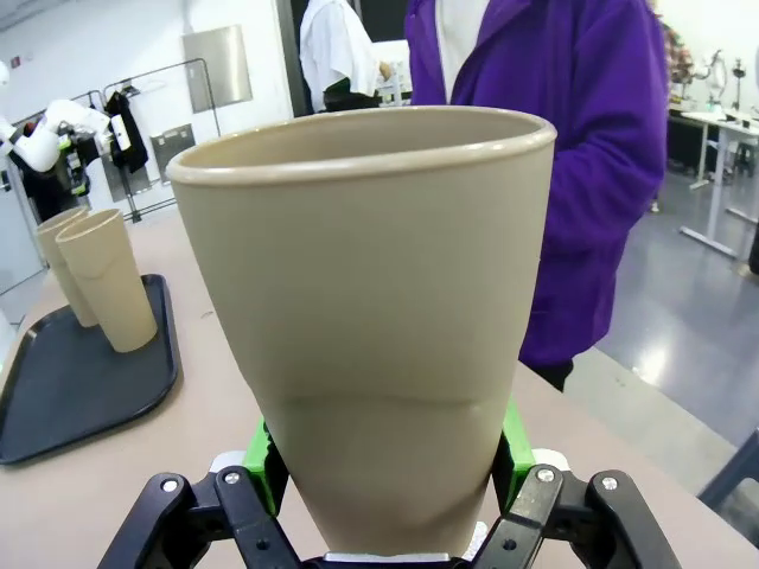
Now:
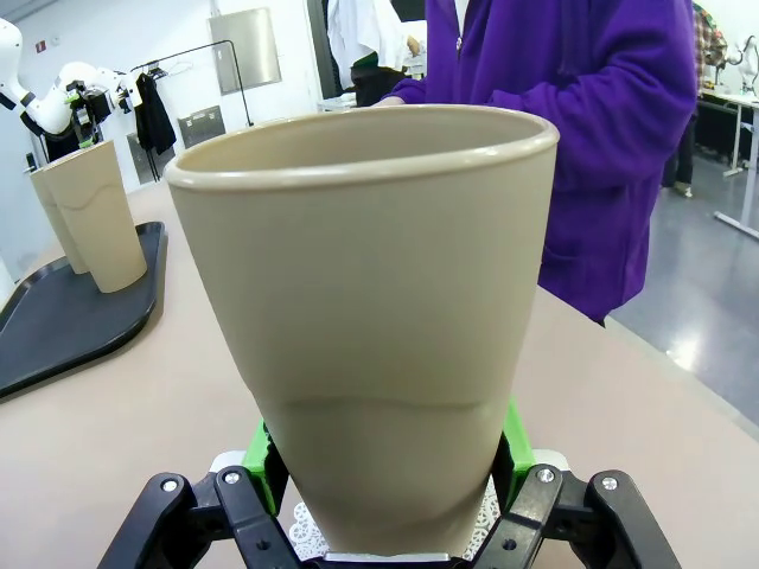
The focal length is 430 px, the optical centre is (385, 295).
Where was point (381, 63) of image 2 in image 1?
[353, 89]
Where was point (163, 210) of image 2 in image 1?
[158, 257]
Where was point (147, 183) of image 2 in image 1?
[121, 201]
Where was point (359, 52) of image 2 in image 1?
[332, 77]
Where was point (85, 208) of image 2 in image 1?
[101, 277]
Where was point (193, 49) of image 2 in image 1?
[166, 67]
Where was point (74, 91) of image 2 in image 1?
[65, 137]
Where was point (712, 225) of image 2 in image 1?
[678, 240]
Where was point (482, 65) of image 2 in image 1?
hidden
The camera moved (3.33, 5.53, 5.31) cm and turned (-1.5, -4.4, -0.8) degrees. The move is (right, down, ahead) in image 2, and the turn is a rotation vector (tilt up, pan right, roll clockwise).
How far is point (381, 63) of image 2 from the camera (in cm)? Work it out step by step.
In image 1: (353, 89)
Lens distortion: too large to triangulate
Depth ≈ 197.1 cm
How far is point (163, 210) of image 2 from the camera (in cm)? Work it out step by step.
In image 1: (158, 257)
Lens distortion: too large to triangulate
Depth ≈ 67.1 cm
